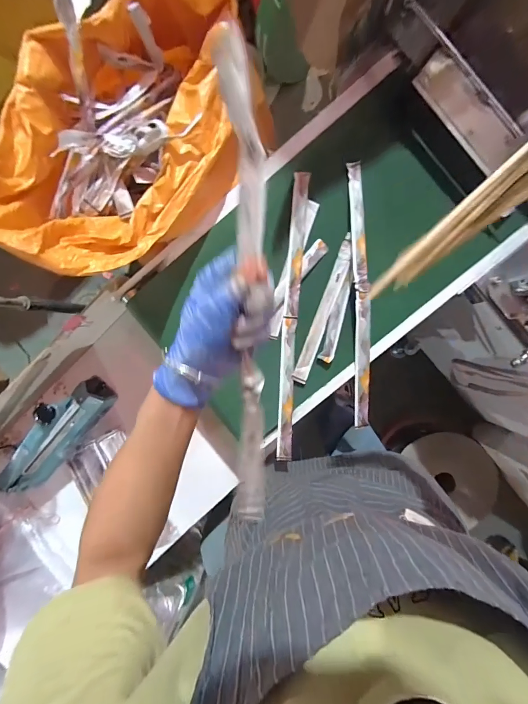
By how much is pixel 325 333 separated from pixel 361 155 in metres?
0.348

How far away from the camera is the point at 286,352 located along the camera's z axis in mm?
644

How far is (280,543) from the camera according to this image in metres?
0.294

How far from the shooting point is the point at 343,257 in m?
0.631

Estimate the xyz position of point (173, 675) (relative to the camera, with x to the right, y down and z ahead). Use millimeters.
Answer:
(-50, 178, 183)

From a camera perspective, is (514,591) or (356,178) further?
(356,178)

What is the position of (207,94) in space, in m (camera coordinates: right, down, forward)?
(-0.095, -0.435, 0.562)

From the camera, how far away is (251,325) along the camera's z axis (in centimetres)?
27.4

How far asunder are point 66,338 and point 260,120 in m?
0.613

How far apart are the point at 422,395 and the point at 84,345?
1.124m

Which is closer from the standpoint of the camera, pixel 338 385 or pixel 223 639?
pixel 223 639

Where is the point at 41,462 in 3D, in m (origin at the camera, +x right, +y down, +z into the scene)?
(-0.517, 0.257, 0.773)

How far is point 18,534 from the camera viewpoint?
781 mm

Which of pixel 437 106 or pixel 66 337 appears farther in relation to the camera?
pixel 66 337

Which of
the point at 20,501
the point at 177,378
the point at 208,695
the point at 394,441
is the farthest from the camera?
the point at 394,441

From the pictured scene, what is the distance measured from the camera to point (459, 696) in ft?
0.553

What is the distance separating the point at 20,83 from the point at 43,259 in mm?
309

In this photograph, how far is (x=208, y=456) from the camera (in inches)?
34.72

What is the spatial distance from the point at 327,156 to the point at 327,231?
0.443 feet

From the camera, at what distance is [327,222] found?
63.5cm

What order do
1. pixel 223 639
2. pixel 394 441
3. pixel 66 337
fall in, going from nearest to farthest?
pixel 223 639 → pixel 66 337 → pixel 394 441

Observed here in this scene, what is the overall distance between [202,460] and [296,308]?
0.496m

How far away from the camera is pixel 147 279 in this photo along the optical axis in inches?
26.94
